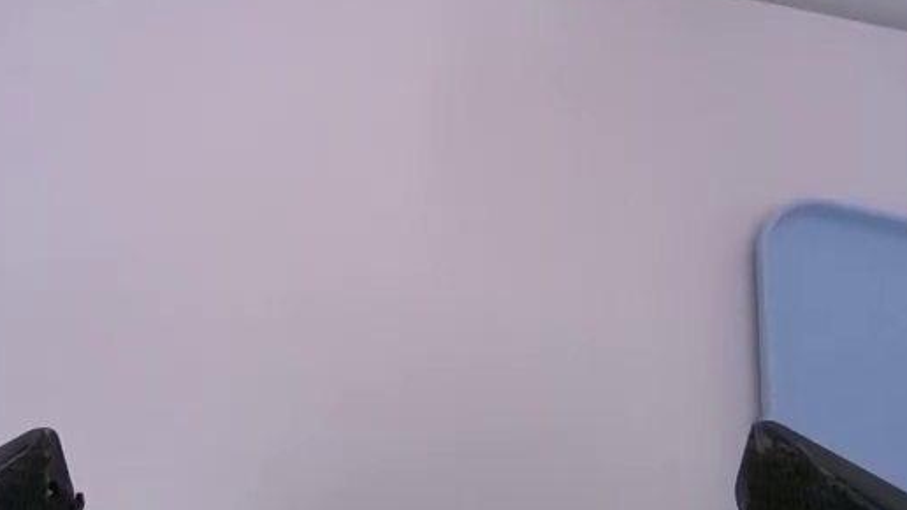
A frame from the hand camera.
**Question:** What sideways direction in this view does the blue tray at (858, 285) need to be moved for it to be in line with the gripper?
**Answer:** Left.

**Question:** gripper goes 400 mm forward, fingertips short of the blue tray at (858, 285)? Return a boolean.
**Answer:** False

